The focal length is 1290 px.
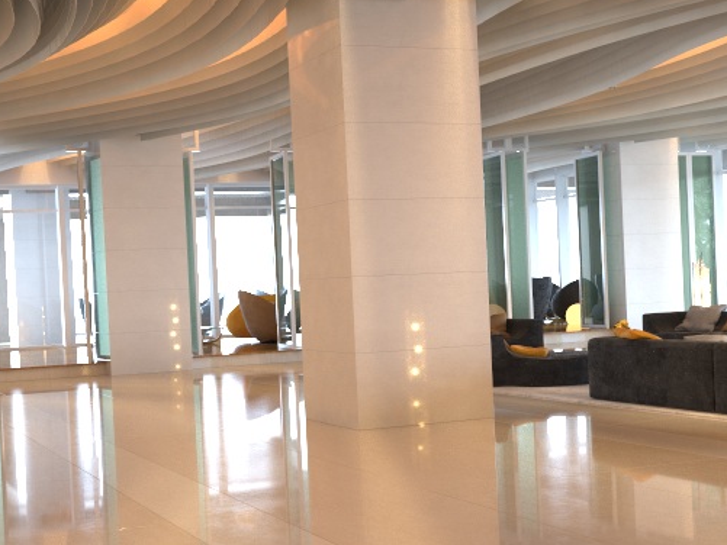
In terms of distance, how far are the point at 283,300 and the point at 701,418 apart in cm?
1182

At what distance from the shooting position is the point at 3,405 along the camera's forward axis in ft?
48.3

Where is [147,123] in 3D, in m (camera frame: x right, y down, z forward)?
(-3.08, -2.12, 18.49)

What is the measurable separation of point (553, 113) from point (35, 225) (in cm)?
1173

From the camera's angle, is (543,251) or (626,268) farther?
(543,251)

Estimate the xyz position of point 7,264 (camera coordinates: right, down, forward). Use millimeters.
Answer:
(-7186, -155, 26188)

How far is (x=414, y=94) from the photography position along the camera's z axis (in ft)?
35.1

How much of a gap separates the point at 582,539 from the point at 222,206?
22736 millimetres

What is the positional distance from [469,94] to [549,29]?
193 centimetres

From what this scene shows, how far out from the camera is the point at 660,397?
35.9 feet

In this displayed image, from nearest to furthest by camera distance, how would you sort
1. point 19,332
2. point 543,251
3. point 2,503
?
point 2,503
point 19,332
point 543,251

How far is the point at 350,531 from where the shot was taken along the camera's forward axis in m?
6.14

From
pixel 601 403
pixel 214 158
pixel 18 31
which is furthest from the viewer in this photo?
pixel 214 158

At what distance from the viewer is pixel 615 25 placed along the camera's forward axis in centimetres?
1279

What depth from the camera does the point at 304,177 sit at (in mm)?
11349

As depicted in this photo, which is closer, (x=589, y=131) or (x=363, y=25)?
(x=363, y=25)

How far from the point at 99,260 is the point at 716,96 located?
9.34 meters

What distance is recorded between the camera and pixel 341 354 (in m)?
10.7

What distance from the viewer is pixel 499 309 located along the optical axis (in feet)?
74.3

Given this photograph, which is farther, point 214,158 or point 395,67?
point 214,158

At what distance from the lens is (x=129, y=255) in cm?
1940

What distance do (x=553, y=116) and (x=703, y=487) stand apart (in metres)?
13.7

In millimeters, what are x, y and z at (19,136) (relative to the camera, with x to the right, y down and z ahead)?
(-5243, -2065, 19808)
